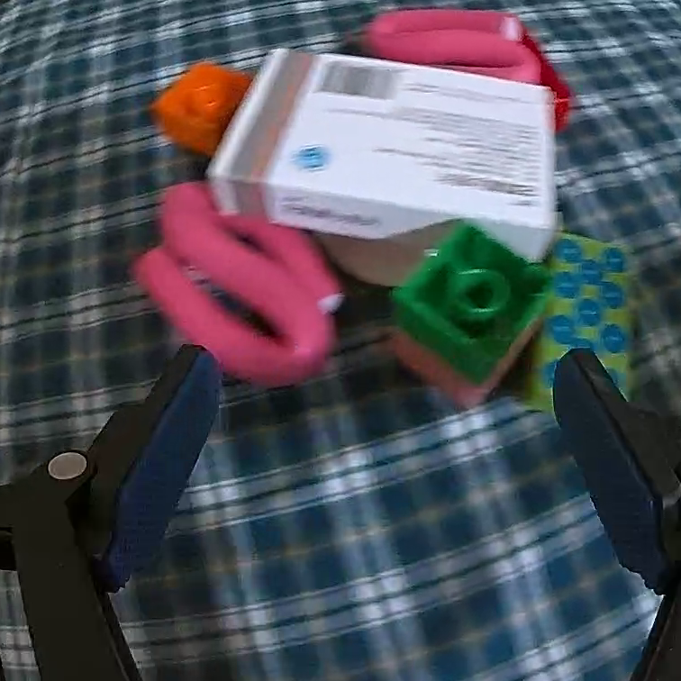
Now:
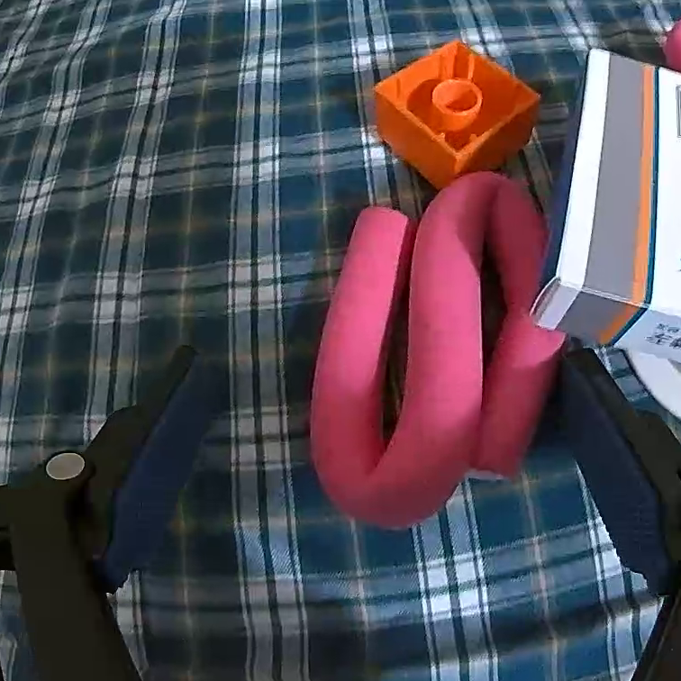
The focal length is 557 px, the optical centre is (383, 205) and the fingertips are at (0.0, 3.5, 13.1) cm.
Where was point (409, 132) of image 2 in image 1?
[179, 123]
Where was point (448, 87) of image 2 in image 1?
[203, 91]
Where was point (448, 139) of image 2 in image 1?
[205, 123]
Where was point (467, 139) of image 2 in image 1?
[218, 121]
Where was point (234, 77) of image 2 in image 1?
[81, 103]
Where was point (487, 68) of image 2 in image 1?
[231, 74]
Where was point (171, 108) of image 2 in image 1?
[41, 127]
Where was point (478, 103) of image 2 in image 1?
[222, 96]
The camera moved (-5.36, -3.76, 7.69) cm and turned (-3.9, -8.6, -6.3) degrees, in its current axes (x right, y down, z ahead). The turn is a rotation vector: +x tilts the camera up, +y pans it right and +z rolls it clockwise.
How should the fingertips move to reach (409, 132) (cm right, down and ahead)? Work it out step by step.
Match in image 1: (179, 123)
Lens distortion: too large to triangulate
Depth ≈ 14.2 cm
Right of the camera = (x - centre x) * depth / focal length = (409 - 383) * 14.2 / 557 = 0.7 cm
Down from the camera = (y - centre y) * depth / focal length = (132 - 205) * 14.2 / 557 = -1.9 cm
Offset = (right, down, depth) - fingertips = (0.7, -1.9, 14.2) - (0.0, 3.5, 13.1) = (0.7, -5.4, 1.1) cm
Between the fingers? no
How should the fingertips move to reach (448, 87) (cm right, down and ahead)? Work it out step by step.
Match in image 1: (203, 91)
Lens distortion: too large to triangulate
Depth ≈ 14.0 cm
Right of the camera = (x - centre x) * depth / focal length = (448 - 383) * 14.0 / 557 = 1.6 cm
Down from the camera = (y - centre y) * depth / focal length = (87 - 205) * 14.0 / 557 = -3.0 cm
Offset = (right, down, depth) - fingertips = (1.6, -3.0, 14.0) - (0.0, 3.5, 13.1) = (1.6, -6.5, 0.9) cm
Between the fingers? no
